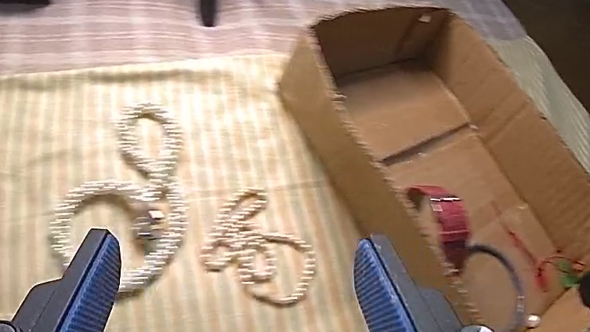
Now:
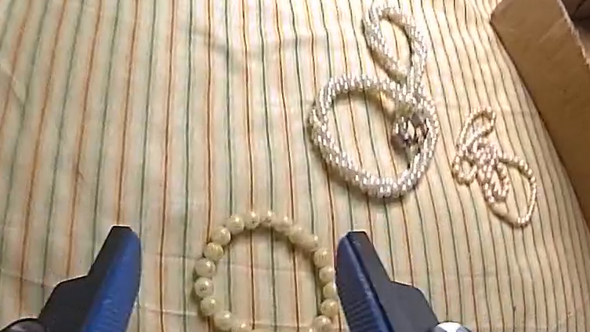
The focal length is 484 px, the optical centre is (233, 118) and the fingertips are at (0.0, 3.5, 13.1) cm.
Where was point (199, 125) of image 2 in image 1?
out of view
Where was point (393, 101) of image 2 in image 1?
[136, 199]
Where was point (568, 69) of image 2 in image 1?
[335, 135]
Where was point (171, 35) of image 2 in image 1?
out of view
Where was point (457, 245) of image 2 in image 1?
[201, 331]
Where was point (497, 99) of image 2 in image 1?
[274, 175]
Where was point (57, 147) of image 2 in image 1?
out of view
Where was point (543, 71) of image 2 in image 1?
[322, 138]
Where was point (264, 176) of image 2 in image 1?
[9, 282]
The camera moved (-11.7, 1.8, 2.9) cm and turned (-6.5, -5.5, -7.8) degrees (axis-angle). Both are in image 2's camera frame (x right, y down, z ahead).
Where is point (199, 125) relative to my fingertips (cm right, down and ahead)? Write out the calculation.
Same point in image 1: out of view, so can't triangulate
Depth by eye ≈ 21.6 cm
Right of the camera = (x - centre x) × depth / focal length = (199 - 233) × 21.6 / 484 = -1.5 cm
Down from the camera = (y - centre y) × depth / focal length = (125 - 118) × 21.6 / 484 = 0.3 cm
Offset = (right, down, depth) - fingertips = (-1.5, 0.3, 21.6) - (0.0, 3.5, 13.1) = (-1.5, -3.2, 8.5) cm
Would the fingertips close on that exact spot? no
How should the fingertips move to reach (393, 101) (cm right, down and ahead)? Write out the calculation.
Same point in image 1: (136, 199)
Lens distortion: small
Without the rotation = (136, 199) rotated by (6.5, 5.5, 7.8) degrees = (178, 132)
Parallax in x = 178 - 393 = -215 px
Pixels from centre = 178 - 233 = -55 px
Depth = (focal length × move right - pixels from centre × move ahead) / parallax = (484 × (-11.7) - (-55) × 2.9) / (-215) = (-5662.8 - (-159.5)) / (-215) = -5503.3 / (-215) = 25.6 cm
Right of the camera ≈ 8.8 cm
Down from the camera ≈ -0.9 cm
Offset = (right, down, depth) - fingertips = (8.8, -0.9, 25.6) - (0.0, 3.5, 13.1) = (8.8, -4.4, 12.5) cm
Would the fingertips close on that exact spot? no
